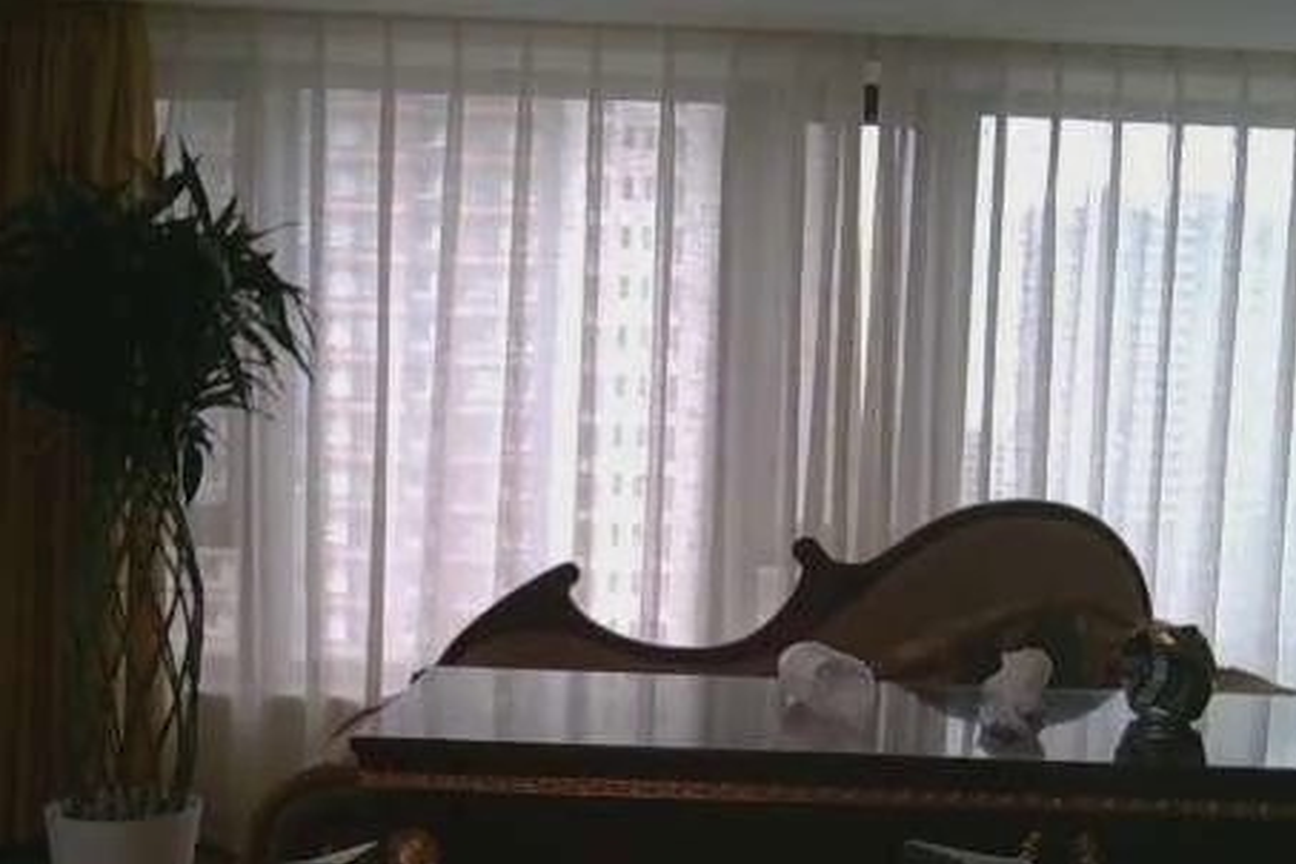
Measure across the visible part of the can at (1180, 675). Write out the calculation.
Real size ≈ 8.4 cm
Edge pixels: (1125, 675), (1214, 675)
Size in pixels = 1214 − 1125 = 89 px
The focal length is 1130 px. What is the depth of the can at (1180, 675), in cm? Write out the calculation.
Distance = focal length × real size / size in pixels = 1130 × 8.4 / 89 = 106.7 cm
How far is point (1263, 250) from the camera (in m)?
3.14
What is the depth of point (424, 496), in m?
3.15
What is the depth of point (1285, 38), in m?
2.85
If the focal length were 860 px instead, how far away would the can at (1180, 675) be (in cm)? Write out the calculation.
Distance = focal length × real size / size in pixels = 860 × 8.4 / 89 = 81.2 cm
